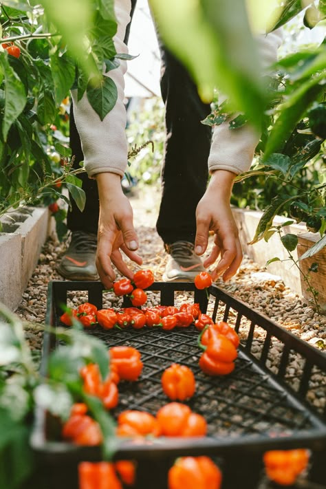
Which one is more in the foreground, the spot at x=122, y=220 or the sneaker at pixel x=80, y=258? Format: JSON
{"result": "spot at x=122, y=220"}

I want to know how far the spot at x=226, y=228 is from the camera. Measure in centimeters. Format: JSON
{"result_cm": 128.4}

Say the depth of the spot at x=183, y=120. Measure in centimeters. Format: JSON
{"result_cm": 181.3}

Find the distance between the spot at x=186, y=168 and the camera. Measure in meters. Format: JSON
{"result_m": 1.818}

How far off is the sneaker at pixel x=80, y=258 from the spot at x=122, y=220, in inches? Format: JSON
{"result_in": 19.5}

